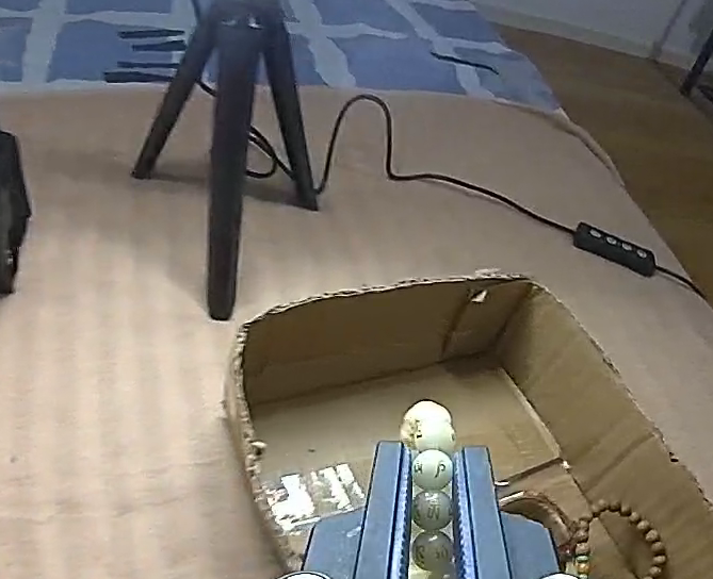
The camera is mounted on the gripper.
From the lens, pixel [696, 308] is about 47.1 cm away.
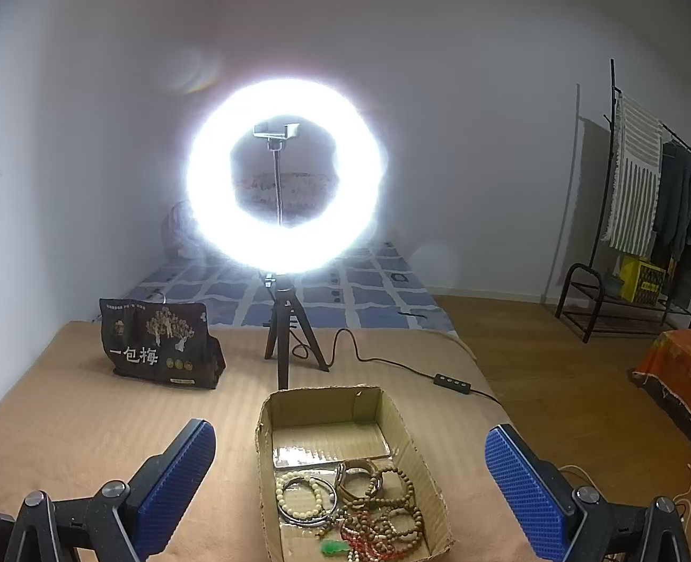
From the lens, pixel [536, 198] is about 173.8 cm away.
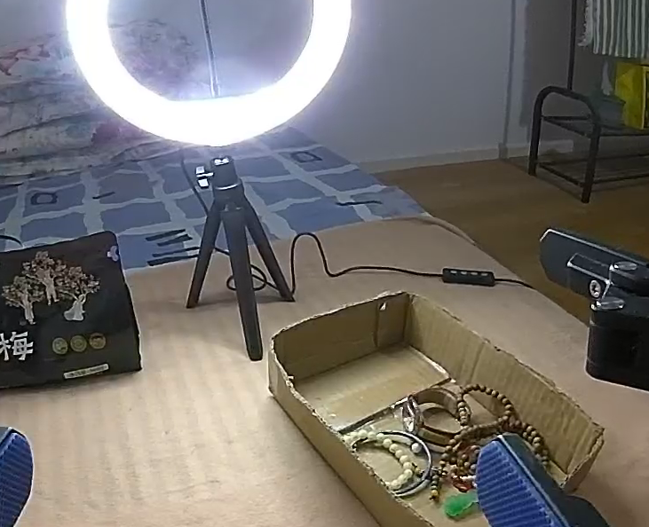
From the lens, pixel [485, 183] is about 206.9 cm away.
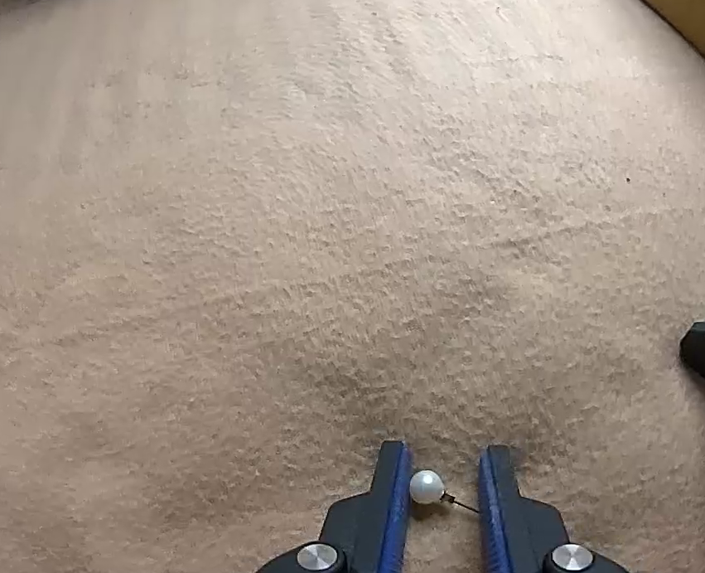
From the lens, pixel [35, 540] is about 11.0 cm away.
